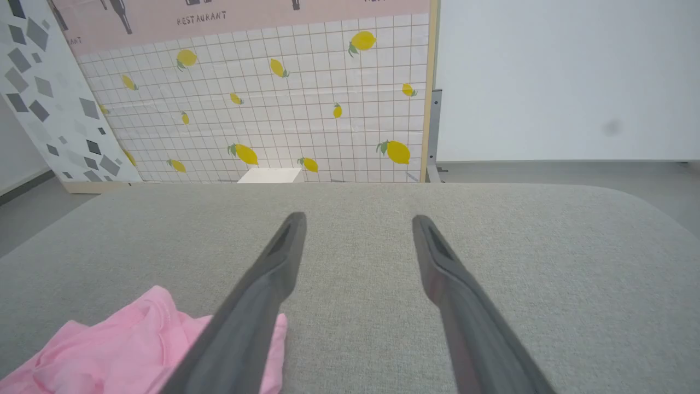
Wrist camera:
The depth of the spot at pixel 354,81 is 78 centimeters.
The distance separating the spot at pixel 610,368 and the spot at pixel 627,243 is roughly 18 centimeters.
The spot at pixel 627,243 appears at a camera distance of 30 centimeters.
